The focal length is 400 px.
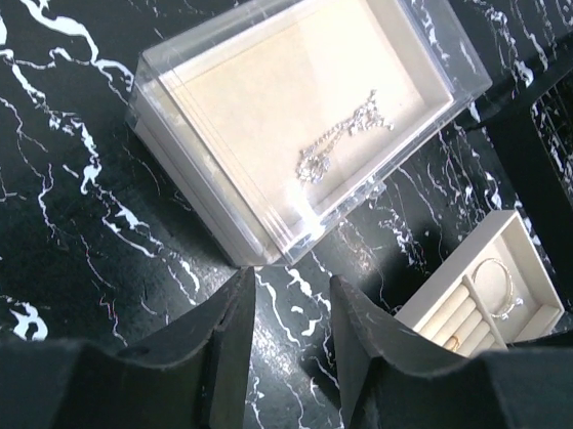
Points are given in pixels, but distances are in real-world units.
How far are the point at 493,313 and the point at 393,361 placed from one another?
384 mm

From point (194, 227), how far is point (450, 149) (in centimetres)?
29.7

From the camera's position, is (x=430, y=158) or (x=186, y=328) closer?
(x=186, y=328)

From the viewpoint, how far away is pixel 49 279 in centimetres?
26.2

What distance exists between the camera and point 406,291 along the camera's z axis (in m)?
0.39

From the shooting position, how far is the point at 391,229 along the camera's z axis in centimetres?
38.9

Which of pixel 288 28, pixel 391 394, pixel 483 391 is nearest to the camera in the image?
pixel 483 391

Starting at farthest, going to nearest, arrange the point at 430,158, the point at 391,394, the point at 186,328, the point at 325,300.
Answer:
the point at 430,158 > the point at 325,300 > the point at 186,328 > the point at 391,394

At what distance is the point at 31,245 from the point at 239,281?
0.20 metres

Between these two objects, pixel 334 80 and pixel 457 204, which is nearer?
pixel 334 80

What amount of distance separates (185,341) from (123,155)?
24.3 cm

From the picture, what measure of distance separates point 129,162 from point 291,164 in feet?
0.39

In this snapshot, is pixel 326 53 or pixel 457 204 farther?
pixel 457 204

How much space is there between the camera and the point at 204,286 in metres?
0.30

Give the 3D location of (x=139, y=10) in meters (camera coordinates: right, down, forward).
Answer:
(-0.111, -0.155, 0.311)

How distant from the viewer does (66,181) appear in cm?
27.4

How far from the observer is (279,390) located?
31.9cm

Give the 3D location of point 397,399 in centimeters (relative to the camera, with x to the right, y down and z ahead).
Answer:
(1.7, 2.8, 5.8)

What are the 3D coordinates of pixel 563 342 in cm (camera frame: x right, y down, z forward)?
(26.1, 12.1, 36.1)

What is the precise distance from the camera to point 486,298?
0.39 meters

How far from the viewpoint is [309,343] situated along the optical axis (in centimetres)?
33.6

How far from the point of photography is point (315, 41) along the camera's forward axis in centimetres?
32.1

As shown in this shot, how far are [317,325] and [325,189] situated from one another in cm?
12.0
